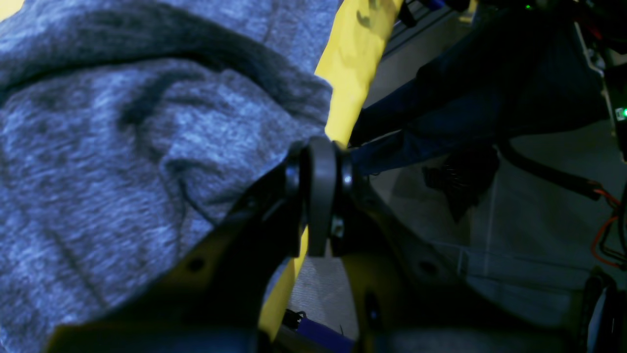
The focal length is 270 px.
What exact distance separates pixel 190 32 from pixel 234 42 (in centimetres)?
2.2

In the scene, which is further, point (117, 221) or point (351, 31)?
point (351, 31)

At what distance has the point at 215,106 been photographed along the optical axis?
147mm

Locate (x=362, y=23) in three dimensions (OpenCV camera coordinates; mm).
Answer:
(40, -141, 240)

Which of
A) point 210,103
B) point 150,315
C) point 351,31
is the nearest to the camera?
point 150,315

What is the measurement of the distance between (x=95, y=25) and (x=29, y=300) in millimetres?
118

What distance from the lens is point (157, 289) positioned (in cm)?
5.5

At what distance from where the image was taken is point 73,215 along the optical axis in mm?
115

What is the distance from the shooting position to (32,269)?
106 millimetres

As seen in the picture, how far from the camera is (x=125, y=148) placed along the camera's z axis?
0.127 metres

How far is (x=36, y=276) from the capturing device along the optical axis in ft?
0.351

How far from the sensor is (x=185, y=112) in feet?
0.465

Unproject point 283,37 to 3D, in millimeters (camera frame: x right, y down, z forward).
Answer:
(-25, -100, 188)

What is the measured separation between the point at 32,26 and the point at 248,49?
0.299 feet

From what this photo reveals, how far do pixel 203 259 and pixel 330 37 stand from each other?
20.5cm

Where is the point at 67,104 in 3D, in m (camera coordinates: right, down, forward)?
(-0.111, -0.033, 0.116)

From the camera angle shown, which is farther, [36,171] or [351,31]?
[351,31]

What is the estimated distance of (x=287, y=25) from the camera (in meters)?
0.191

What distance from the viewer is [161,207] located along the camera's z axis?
134 mm

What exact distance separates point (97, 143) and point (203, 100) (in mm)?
53

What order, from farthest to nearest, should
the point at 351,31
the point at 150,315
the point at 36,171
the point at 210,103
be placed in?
the point at 351,31 > the point at 210,103 > the point at 36,171 > the point at 150,315

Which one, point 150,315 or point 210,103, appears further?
point 210,103

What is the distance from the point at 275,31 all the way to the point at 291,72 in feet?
0.144
